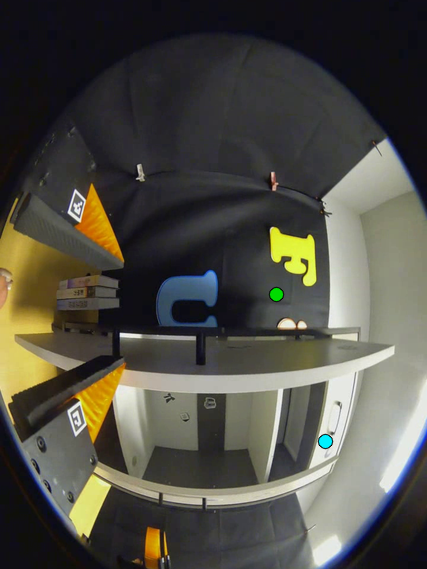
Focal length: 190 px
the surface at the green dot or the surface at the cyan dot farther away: the surface at the green dot
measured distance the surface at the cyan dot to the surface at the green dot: 26.5 inches
